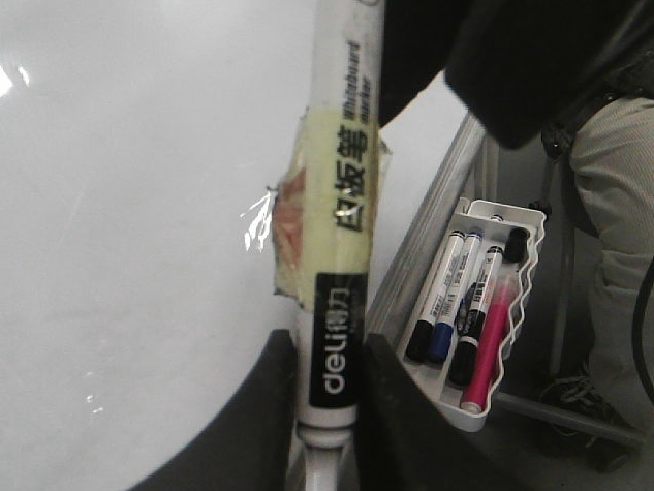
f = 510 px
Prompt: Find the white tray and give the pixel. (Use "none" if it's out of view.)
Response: column 520, row 298

